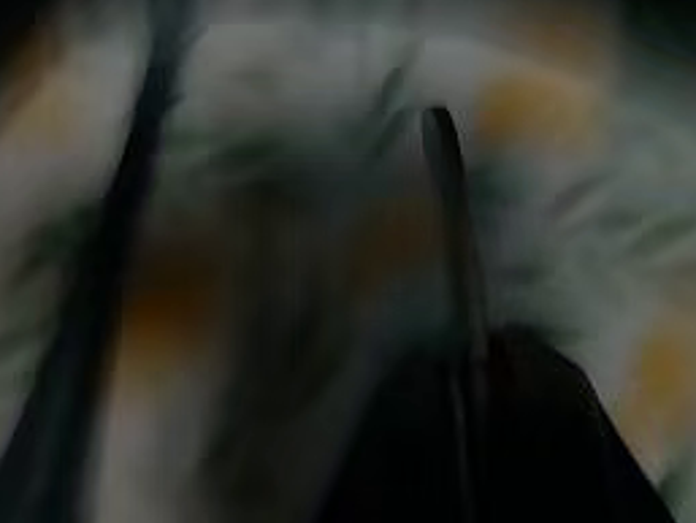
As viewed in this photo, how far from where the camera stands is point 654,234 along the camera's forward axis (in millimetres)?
172

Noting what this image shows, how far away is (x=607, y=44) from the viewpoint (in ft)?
0.619

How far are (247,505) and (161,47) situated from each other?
0.076 metres

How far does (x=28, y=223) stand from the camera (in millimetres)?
162

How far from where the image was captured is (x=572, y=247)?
0.558ft

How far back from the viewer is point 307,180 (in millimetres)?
169

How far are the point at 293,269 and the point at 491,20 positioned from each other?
0.197 ft

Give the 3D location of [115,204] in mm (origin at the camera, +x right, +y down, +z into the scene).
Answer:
(-35, -9, 165)

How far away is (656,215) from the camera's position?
17.3cm

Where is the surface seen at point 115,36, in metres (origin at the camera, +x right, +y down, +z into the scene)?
(-0.038, -0.037, 0.180)

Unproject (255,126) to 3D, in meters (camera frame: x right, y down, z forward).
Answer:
(-0.014, -0.021, 0.173)

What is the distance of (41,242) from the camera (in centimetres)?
16.1

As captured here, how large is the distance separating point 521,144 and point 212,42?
5.4 centimetres

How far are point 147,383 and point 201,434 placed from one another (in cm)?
1.1

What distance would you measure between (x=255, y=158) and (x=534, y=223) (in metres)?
0.045

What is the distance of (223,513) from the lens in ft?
0.484

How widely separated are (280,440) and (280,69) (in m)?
0.062

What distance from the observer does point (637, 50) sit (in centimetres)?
18.9
